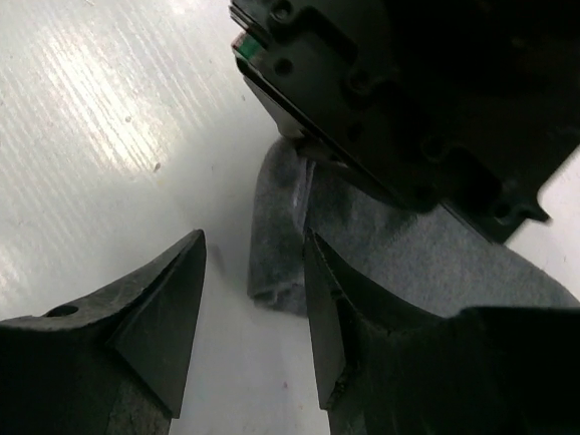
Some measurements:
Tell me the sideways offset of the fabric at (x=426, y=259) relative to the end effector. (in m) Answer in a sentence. To be in line with the fabric at (x=426, y=259), the fingertips should slide 0.087 m to the right.
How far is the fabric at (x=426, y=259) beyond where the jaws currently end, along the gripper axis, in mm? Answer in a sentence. In the gripper's forward direction, the gap from the tips to the fabric at (x=426, y=259) measures 22 mm.
